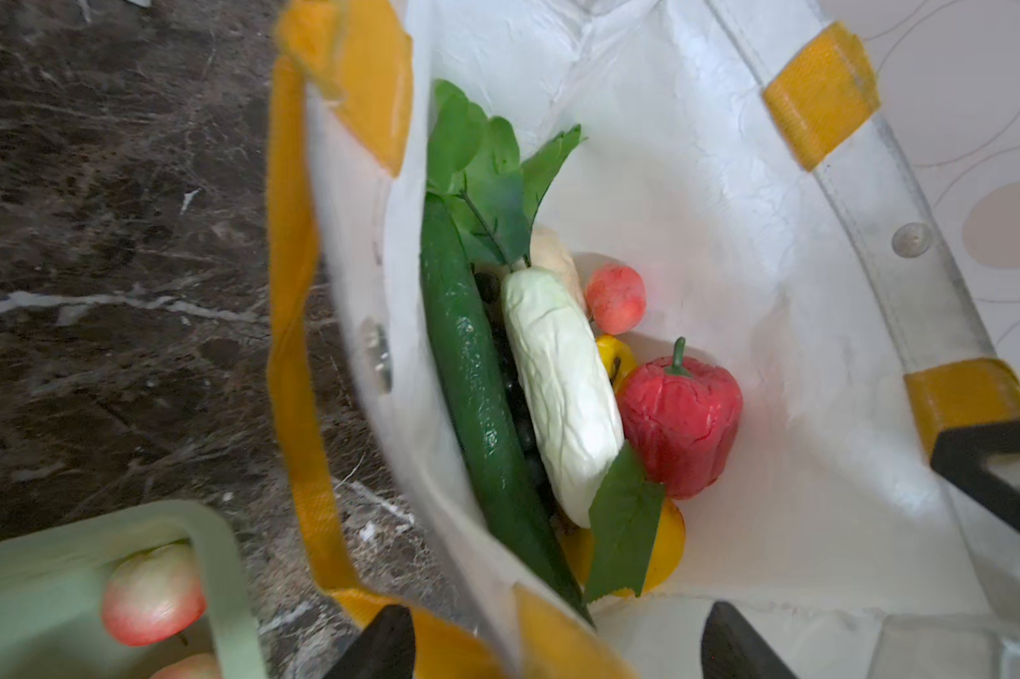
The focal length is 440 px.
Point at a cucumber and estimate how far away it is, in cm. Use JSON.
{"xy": [465, 356], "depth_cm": 20.8}
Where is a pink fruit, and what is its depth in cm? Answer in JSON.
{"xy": [152, 598], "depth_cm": 17.0}
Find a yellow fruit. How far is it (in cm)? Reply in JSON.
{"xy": [670, 535], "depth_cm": 25.2}
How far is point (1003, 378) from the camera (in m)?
0.169
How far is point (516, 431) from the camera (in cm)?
21.7
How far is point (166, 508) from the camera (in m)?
0.142
